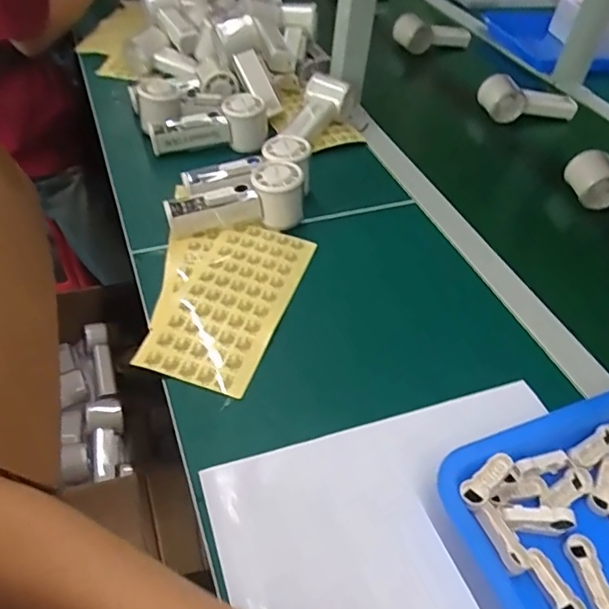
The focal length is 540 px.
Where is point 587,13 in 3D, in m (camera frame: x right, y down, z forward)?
(0.491, -0.504, 0.933)

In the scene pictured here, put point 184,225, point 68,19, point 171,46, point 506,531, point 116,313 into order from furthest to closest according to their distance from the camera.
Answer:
point 68,19, point 116,313, point 171,46, point 184,225, point 506,531

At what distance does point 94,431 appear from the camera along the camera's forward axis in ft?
2.777

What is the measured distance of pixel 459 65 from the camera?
111.6 centimetres

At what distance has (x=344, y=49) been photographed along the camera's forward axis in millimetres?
800

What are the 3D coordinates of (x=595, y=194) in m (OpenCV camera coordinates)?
(0.373, -0.141, 0.691)

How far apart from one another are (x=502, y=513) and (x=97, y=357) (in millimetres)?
763

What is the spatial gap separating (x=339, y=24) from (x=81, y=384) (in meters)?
0.711

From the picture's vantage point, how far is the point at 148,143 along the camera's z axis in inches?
29.92

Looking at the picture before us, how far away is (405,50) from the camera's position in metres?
1.079

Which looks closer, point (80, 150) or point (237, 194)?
point (237, 194)

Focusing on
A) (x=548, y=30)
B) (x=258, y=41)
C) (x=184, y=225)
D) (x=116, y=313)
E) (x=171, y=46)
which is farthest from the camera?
(x=548, y=30)

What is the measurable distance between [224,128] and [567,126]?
0.574m

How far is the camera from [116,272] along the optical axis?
3.962 feet

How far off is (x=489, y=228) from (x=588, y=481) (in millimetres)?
645

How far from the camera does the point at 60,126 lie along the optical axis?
3.321ft

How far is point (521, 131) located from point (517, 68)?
228mm

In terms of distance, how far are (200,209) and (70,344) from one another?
0.590 meters

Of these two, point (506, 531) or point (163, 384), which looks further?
point (163, 384)

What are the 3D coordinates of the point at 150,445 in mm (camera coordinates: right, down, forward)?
(-240, 221, 840)

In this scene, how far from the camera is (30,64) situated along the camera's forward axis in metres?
0.926

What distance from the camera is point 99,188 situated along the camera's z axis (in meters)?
1.148

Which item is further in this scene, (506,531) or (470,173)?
(470,173)
